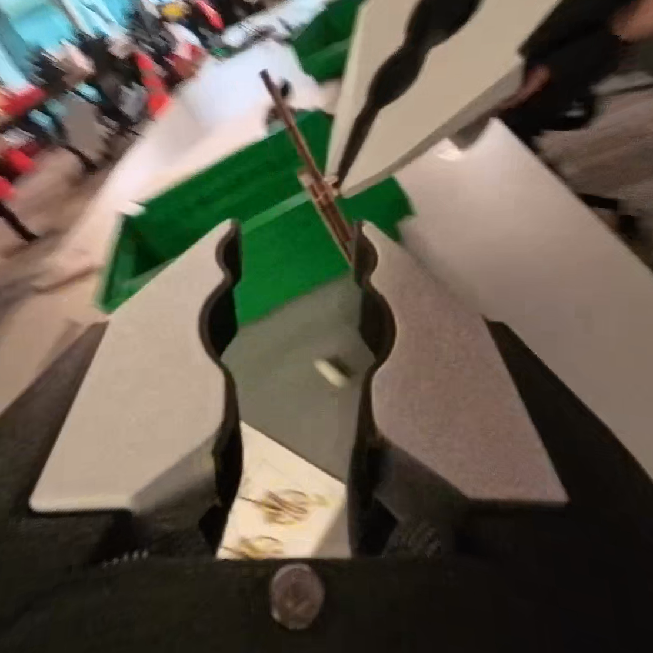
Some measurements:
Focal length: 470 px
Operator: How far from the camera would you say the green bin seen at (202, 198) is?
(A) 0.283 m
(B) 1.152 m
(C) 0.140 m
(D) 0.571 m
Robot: (D) 0.571 m
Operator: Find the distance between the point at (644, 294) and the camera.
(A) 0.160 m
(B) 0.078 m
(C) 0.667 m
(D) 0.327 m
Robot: (D) 0.327 m
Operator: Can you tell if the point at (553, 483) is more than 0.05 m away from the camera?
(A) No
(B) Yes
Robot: (B) Yes
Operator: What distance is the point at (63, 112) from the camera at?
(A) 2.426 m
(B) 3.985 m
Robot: (B) 3.985 m
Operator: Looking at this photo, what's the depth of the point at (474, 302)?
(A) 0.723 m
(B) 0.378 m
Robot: (B) 0.378 m
